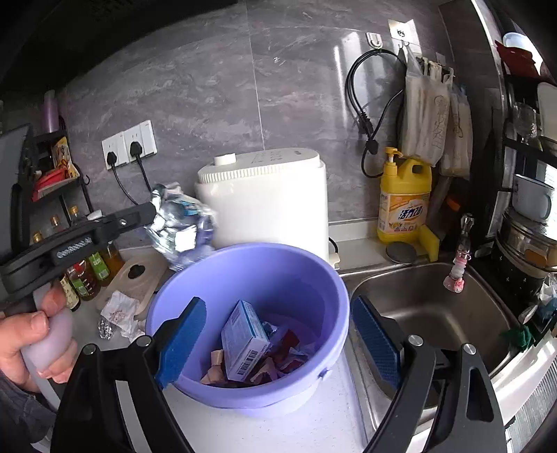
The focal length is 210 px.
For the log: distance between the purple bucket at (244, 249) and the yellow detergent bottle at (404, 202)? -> 39.0 cm
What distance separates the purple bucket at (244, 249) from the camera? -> 26.7 cm
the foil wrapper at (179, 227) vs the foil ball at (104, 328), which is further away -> the foil ball
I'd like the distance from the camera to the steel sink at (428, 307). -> 45.9 cm
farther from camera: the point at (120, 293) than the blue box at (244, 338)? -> yes
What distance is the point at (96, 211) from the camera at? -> 43.5 cm
